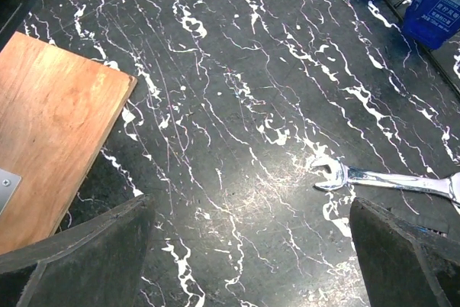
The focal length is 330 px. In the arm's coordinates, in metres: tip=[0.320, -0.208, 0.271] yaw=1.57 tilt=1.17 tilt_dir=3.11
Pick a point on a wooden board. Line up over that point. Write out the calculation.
Wooden board: at (32, 123)
Where the gripper would land: (238, 241)
Gap right in the image: about -0.254 m
Gap up in the image: about 0.139 m
Image right, in the arm's axes = (cos(yaw), sin(yaw)) = (cos(1.57), sin(1.57)) = (0.001, 1.000)
Image up, in the arm's axes = (-sin(yaw), cos(yaw)) = (-1.000, 0.001)
Move = gap right * image right + gap up * image up = -0.254 * (0.001, 1.000) + 0.139 * (-1.000, 0.001) = (-0.139, -0.254) m
New position = tip + move = (0.320, -0.208) + (-0.139, -0.254) = (0.181, -0.462) m
Distance to move = sqrt((-0.139)^2 + (-0.254)^2) = 0.290 m
Lined up before the move (within 0.02 m)? 0.290 >= 0.02, so no
